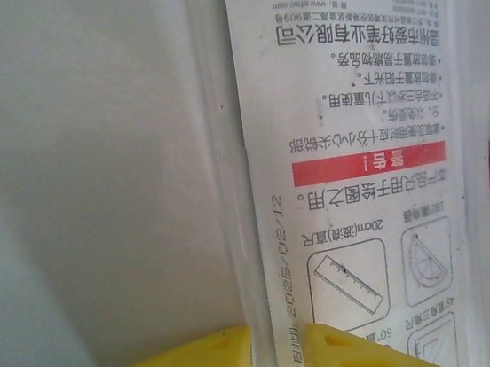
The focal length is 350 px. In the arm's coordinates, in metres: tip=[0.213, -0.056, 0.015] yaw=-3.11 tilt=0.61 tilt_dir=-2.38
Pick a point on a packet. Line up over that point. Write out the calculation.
Packet: at (368, 177)
Spot straight below the gripper: (277, 340)
Error right in the image ≈ 0.021 m
Error up in the image ≈ 0.042 m
Image right, in the arm's axes = (cos(yaw), sin(yaw)) = (cos(-3.11), sin(-3.11)) = (-1.000, -0.032)
Image up, in the arm's axes = (-sin(yaw), cos(yaw)) = (0.032, -1.000)
Move = error right * image right + error up * image up = 0.021 * (-1.000, -0.032) + 0.042 * (0.032, -1.000) = (-0.020, -0.043) m
New position = tip + move = (0.213, -0.056) + (-0.020, -0.043) = (0.193, -0.099) m
Distance to move = sqrt((-0.020)^2 + (-0.043)^2) = 0.047 m
Already lined up (within 0.02 m)? 0.047 >= 0.02, so no
